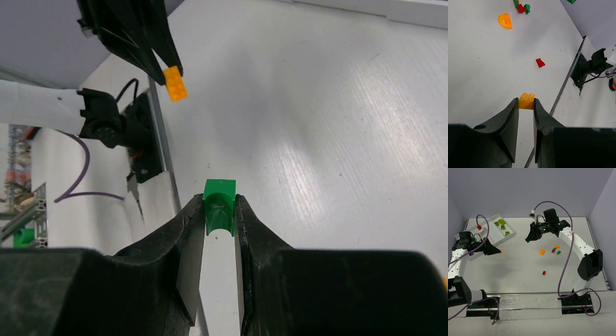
Looking from the camera, how much further away is the point at (17, 152) than the point at (155, 105)? Answer in cm. Digits only.
Answer: 128
Which sits further from the lens, the green brick at (218, 201) or the point at (102, 152)?
Answer: point at (102, 152)
The point at (69, 154) and the point at (344, 105): which of them is farther from the lens?
Answer: point at (69, 154)
Work out whether the point at (86, 149) or the point at (114, 121) is the more distant one.
Answer: point at (86, 149)
Based on this photo, what's the distance between the point at (17, 152) and the green brick at (218, 201)? Answer in cm. Digits only.
Answer: 227
